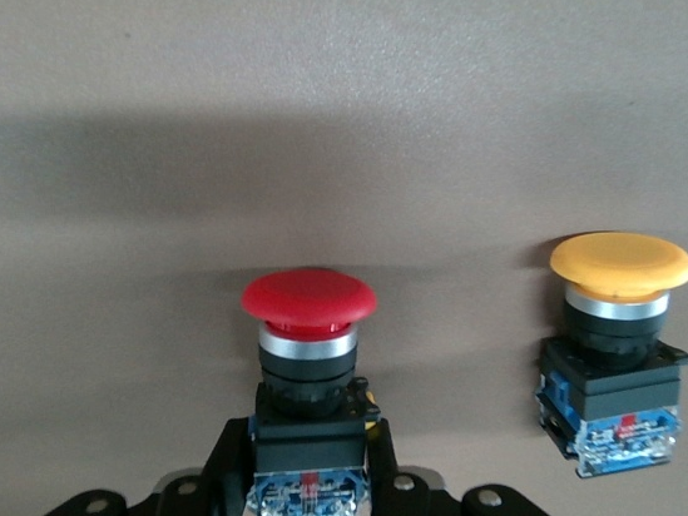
The range from the camera to the yellow-capped button at 618,348 is 15.1 cm.
In the real scene, the yellow-capped button at 618,348 and pixel 357,411 are separated by 8.4 cm, point to point.
The camera is separated from pixel 411,213 by 16.0 cm.
The camera sees pixel 369,26 at a depth of 14.2 cm.
